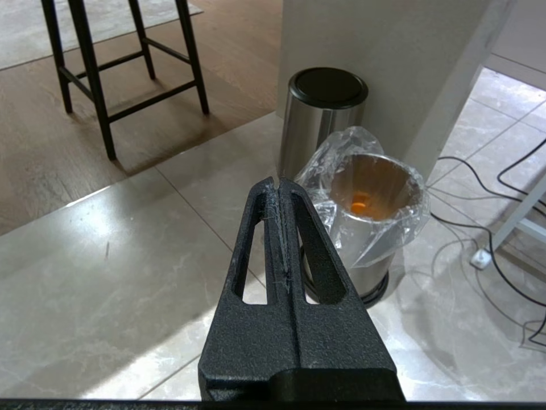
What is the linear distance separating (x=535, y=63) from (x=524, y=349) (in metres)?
1.353

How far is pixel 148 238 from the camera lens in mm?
1038

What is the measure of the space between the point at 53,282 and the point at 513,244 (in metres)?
1.247

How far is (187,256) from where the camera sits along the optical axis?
100.3 cm

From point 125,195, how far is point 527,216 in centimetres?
122.1

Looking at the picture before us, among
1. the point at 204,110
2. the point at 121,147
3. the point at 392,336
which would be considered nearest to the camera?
the point at 392,336

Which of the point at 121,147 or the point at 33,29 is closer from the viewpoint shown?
the point at 121,147

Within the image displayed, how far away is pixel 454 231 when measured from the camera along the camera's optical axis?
1.108 metres

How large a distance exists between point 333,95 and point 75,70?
1.363 metres

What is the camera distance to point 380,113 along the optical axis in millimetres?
1089

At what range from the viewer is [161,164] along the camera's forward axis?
4.152ft

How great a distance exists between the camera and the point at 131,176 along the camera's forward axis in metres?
1.215

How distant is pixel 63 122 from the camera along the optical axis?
1.408m

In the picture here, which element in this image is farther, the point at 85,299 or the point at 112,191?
the point at 112,191

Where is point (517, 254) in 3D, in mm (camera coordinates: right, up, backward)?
(662, -134, -1055)

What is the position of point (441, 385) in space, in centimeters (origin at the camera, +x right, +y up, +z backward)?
(35.8, -38.5, -81.3)

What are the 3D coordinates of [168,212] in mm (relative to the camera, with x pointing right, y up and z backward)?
(-322, -22, -1115)

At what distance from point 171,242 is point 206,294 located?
0.199 m

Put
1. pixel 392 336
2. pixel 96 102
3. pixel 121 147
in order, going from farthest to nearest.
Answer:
pixel 121 147, pixel 96 102, pixel 392 336

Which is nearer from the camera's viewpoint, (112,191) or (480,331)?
(480,331)

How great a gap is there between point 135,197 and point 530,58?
68.44 inches

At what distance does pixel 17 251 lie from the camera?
38.28 inches

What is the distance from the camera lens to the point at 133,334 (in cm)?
83.5
